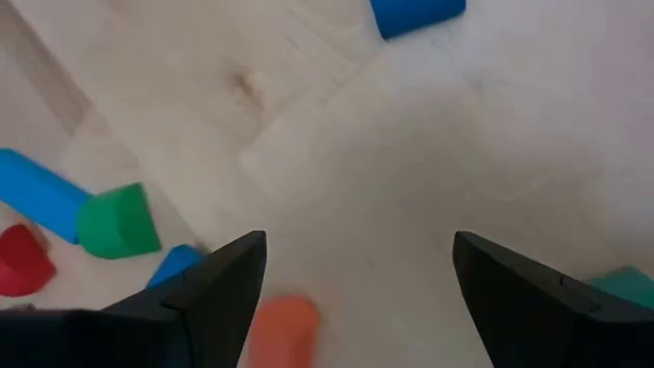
(1) If the image were rotated 90 degrees clockwise, would the red block located at (28,270) be above or below the blue half-round block located at (182,257)?
A. above
B. below
Solution: A. above
(2) If this image were projected onto a thin screen and watched from in front of the screen, would the small blue block located at (44,197) appear to the left or right of the blue half-round block located at (182,257)?
A. right
B. left
Solution: B. left
